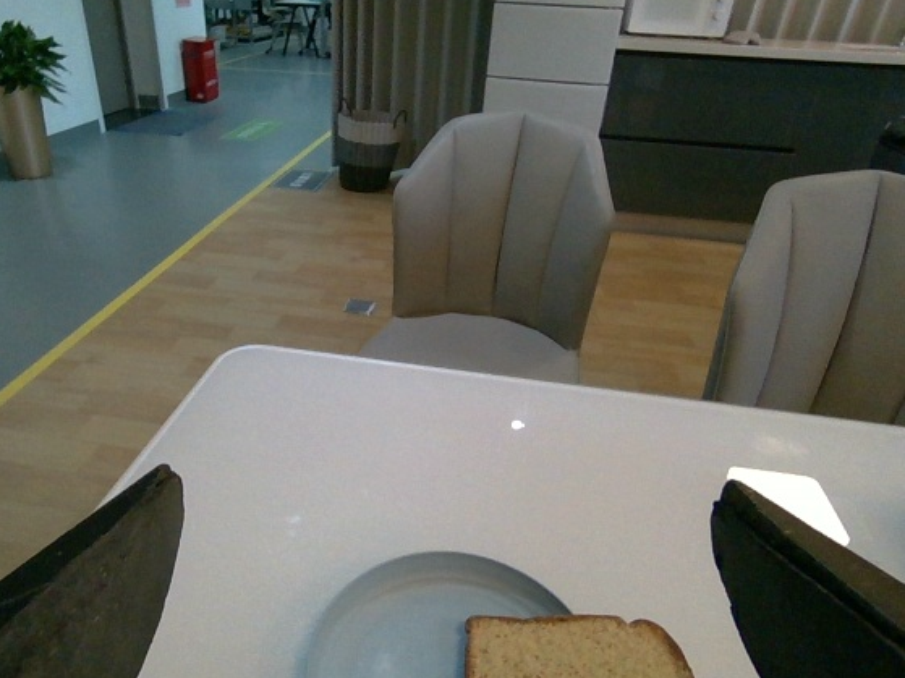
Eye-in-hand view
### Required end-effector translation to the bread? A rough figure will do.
right by 99 millimetres, down by 321 millimetres, forward by 182 millimetres

